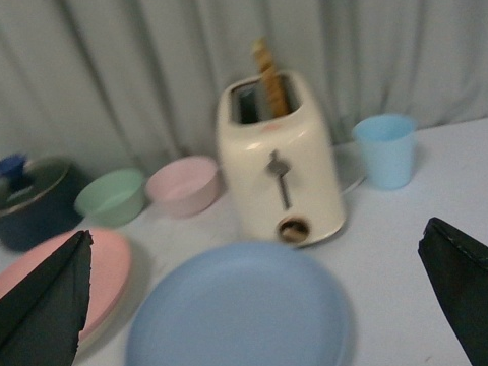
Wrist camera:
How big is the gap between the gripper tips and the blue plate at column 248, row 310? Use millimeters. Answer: Roughly 377 millimeters.
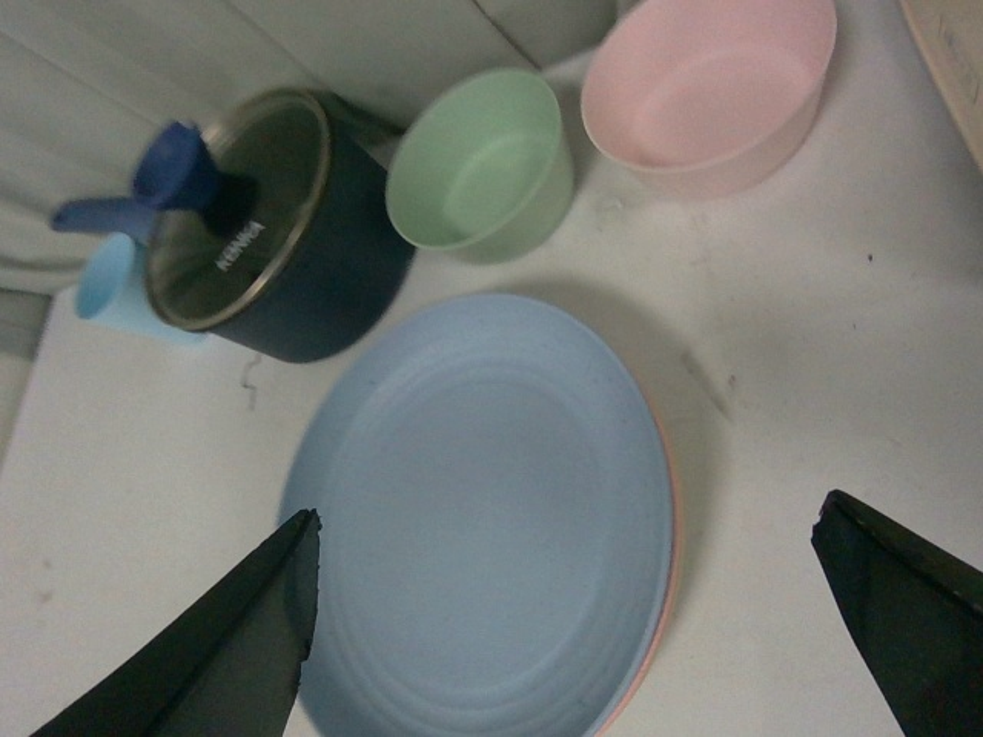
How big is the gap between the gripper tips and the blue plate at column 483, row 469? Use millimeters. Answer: Roughly 226 millimeters.
